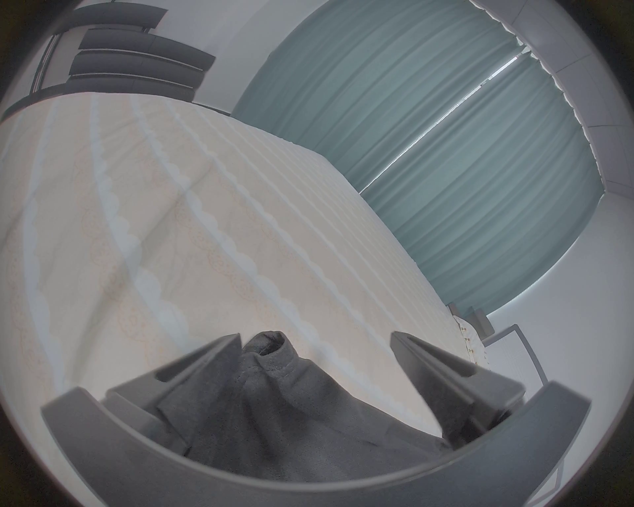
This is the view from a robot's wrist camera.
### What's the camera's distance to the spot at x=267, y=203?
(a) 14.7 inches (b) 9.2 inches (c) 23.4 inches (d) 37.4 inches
b

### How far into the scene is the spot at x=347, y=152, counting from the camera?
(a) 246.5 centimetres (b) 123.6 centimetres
b

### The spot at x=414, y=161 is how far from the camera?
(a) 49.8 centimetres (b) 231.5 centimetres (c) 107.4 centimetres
c

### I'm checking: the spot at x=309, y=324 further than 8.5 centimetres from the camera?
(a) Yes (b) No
a

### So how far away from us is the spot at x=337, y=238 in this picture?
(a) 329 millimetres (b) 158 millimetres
a

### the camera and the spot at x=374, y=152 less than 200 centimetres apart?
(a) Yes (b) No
a

